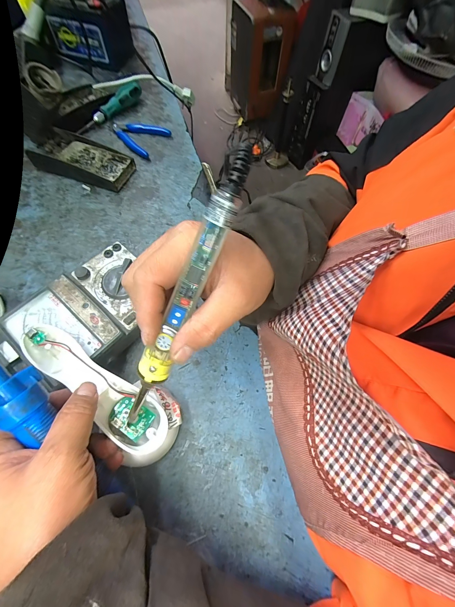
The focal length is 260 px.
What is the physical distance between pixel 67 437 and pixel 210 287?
0.142 metres

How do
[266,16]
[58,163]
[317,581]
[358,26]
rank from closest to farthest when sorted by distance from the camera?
[317,581], [58,163], [358,26], [266,16]

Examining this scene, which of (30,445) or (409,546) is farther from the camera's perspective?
(30,445)

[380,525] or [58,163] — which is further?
[58,163]

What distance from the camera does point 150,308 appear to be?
6.67 inches

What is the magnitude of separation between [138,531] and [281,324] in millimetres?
174

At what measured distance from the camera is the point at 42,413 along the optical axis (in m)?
0.191

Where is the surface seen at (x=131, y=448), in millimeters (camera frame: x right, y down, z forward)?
(-83, 125, 223)

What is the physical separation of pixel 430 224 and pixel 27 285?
454 mm

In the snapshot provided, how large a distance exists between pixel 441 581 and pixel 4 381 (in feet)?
0.910

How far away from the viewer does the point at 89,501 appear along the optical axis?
0.163 m

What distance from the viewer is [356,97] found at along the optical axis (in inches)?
56.75

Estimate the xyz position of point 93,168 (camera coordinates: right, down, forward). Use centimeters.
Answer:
(-22.9, -23.1, 44.2)

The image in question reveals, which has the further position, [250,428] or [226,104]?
[226,104]

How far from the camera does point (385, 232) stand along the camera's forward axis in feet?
0.638

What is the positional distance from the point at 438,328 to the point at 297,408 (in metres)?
0.122

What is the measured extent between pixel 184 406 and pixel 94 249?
26.4 cm

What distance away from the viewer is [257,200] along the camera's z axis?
0.276m

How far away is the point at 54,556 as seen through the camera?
0.130 m

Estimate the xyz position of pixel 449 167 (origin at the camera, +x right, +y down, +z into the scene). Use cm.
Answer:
(14.8, -9.1, 17.2)

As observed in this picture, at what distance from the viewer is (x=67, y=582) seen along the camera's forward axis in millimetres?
127

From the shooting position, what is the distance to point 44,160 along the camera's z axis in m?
0.426

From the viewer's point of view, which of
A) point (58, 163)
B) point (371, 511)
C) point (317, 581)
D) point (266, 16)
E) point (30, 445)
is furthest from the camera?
point (266, 16)
